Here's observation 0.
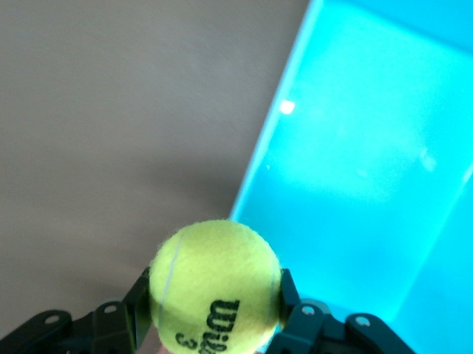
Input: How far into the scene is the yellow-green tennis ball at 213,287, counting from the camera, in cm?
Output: 12.1
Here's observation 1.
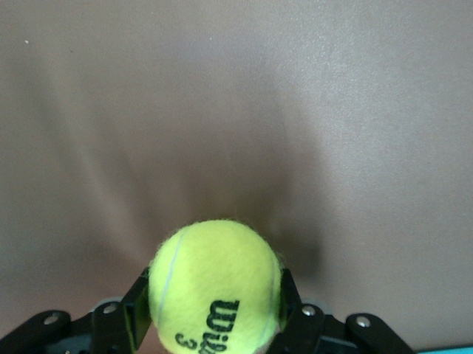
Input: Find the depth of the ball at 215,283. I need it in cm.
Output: 12.1
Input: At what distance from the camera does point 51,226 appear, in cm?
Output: 18.4
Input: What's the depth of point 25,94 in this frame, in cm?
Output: 16.7
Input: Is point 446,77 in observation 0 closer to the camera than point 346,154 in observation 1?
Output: no
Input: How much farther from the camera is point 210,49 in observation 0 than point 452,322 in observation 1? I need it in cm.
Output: 12.1
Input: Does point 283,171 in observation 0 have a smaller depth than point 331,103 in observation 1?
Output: no
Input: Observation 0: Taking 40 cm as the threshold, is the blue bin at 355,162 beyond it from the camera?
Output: no
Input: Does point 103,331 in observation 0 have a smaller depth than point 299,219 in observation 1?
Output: yes
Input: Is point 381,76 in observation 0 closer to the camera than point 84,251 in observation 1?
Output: no
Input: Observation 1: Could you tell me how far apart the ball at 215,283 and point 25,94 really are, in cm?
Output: 15.7
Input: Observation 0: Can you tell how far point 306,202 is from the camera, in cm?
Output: 30.9
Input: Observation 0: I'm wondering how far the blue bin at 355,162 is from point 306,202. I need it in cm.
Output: 6.7
